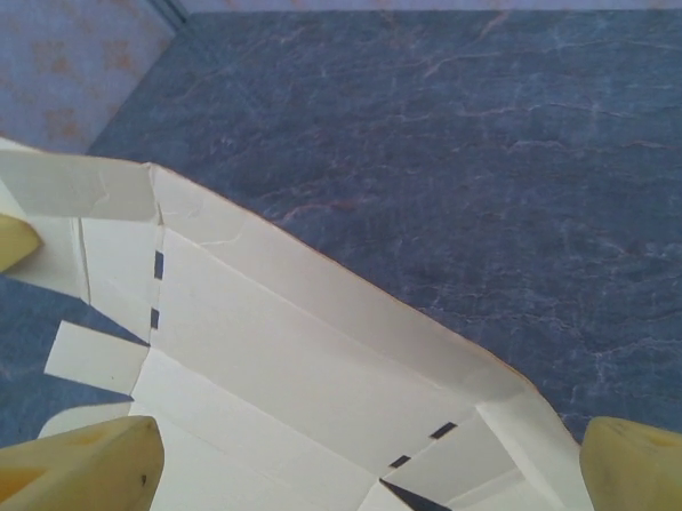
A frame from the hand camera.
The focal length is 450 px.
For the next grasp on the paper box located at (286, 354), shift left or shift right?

left

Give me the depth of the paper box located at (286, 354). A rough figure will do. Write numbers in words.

nineteen centimetres

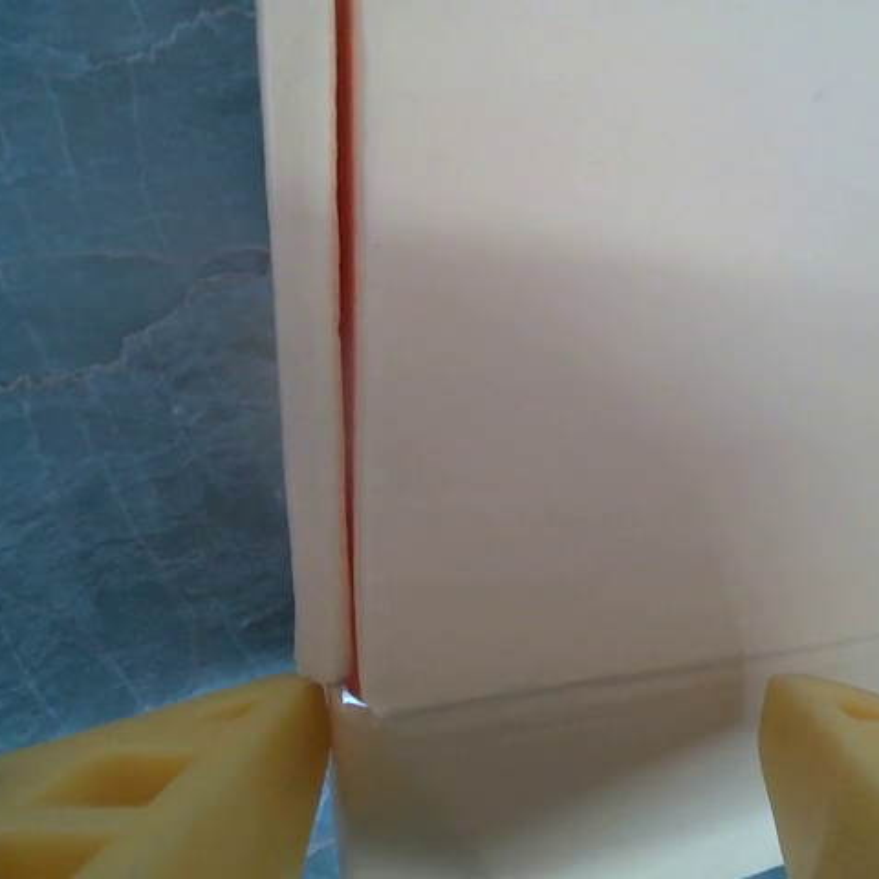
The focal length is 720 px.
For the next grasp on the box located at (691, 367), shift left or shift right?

right

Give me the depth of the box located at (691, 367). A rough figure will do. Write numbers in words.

nine centimetres

